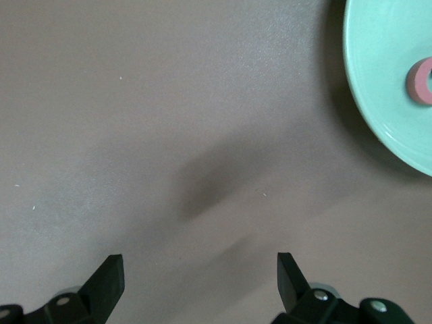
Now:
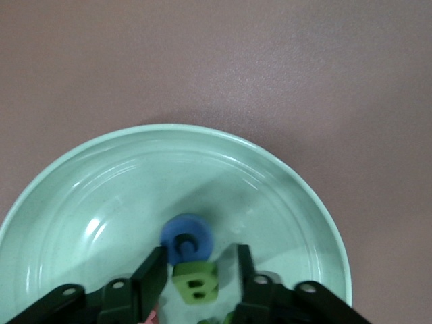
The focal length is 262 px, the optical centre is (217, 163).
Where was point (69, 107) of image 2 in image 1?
out of view
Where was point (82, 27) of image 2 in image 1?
out of view
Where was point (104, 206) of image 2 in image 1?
out of view
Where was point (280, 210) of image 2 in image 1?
out of view
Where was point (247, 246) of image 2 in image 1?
on the gripper
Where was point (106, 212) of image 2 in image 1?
out of view
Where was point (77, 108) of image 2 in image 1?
out of view
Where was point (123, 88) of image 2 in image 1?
out of view
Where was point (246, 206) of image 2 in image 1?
out of view
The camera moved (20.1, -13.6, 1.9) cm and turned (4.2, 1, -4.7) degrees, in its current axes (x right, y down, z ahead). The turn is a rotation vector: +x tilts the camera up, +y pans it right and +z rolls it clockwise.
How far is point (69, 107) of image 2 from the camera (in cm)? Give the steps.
Match in image 1: out of view, so can't triangulate
Depth by eye ≈ 15.7 cm
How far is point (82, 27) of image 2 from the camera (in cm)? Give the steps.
Match in image 1: out of view, so can't triangulate
Depth by eye ≈ 15.1 cm
